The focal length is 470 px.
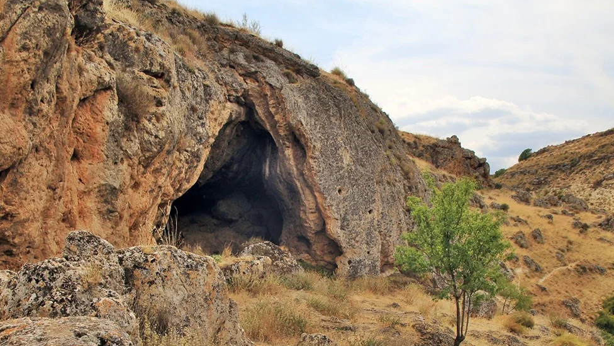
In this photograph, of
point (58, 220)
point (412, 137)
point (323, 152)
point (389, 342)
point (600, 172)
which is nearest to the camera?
point (58, 220)

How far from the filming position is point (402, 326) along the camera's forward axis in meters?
9.62

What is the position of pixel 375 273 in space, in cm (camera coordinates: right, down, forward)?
(225, 327, 1538)

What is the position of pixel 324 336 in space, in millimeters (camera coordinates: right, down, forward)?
(224, 2112, 6090)

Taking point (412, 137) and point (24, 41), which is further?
point (412, 137)

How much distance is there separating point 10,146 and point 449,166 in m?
31.8

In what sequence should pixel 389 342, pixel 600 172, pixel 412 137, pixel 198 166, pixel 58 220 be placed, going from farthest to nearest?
pixel 600 172, pixel 412 137, pixel 198 166, pixel 389 342, pixel 58 220

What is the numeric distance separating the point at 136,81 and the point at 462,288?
719cm

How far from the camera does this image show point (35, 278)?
328 cm

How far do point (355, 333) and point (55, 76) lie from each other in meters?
6.22

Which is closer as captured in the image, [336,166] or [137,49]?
[137,49]

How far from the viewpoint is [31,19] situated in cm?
521

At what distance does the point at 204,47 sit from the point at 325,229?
21.0ft

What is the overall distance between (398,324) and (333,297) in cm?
219

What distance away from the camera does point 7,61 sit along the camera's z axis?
16.4ft

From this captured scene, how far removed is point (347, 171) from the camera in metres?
14.9

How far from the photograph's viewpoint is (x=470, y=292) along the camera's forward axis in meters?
9.34

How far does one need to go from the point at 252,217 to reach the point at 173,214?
276cm

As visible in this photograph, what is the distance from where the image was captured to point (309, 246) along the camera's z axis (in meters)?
15.0

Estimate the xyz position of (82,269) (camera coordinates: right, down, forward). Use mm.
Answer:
(-1678, 720, 3492)

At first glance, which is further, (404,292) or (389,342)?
(404,292)

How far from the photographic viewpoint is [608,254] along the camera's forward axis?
29.0 metres

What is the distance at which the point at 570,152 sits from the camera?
54.3 m
